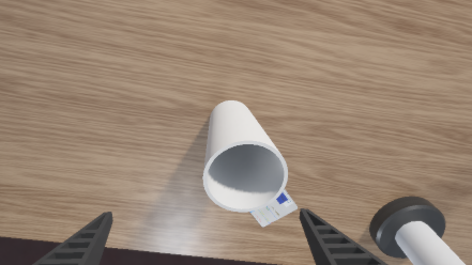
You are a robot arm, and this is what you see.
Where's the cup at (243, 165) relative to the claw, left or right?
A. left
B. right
B
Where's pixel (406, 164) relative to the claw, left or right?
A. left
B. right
B
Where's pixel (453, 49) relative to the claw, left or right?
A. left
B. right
B
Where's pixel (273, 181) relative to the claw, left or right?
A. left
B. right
B
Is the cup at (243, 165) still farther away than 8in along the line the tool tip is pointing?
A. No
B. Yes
A
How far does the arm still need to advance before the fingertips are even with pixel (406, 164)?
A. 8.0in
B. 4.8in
A
